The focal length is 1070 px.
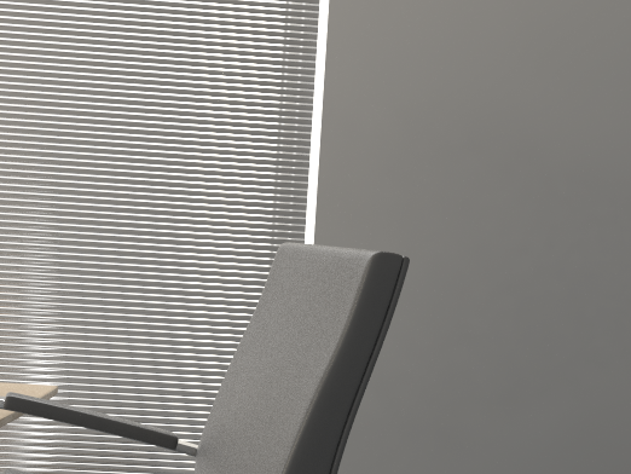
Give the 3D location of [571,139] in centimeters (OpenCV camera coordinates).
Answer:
(71, -27, 297)

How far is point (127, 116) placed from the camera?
9.84ft

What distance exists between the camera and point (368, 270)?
4.23ft

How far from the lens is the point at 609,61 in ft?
9.76

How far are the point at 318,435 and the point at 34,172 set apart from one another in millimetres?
1934

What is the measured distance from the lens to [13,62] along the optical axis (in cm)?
299

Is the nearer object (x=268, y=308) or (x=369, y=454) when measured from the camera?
(x=268, y=308)

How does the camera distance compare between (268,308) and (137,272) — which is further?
(137,272)

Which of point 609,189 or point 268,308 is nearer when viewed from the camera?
point 268,308

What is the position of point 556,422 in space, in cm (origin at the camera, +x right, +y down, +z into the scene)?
(67, 52, 297)

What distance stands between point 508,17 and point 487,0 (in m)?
0.07

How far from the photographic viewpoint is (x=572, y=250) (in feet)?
9.75

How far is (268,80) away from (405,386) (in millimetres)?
934

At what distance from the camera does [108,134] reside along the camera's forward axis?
3.00 m

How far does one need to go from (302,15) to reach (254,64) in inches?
7.6

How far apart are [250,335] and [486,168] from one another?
1.45 metres

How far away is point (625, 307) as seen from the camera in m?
2.98

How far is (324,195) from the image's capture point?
116 inches

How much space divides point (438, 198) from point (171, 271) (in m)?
0.77

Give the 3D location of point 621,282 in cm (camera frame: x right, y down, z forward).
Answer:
(86, 13, 298)

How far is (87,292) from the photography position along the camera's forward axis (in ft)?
9.84
